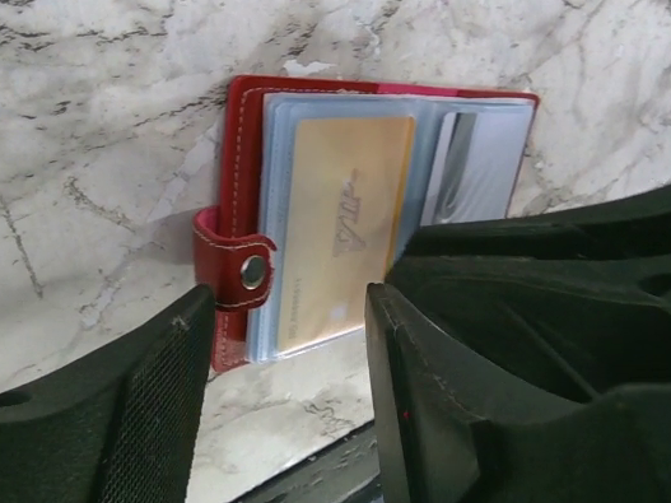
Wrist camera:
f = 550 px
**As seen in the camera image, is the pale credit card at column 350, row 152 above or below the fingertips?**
The pale credit card at column 350, row 152 appears above the fingertips in the camera image.

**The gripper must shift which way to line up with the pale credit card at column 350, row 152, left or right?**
My answer: right.

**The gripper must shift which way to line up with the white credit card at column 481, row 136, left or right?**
My answer: right.

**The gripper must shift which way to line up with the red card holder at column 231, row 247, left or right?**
My answer: left.

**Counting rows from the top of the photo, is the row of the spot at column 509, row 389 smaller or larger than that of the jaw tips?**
The row number is larger for the spot at column 509, row 389.

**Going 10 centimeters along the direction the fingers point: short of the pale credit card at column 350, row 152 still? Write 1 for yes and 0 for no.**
0

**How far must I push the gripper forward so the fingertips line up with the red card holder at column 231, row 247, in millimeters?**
9 millimeters forward.

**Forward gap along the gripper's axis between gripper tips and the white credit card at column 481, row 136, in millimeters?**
93 millimeters.

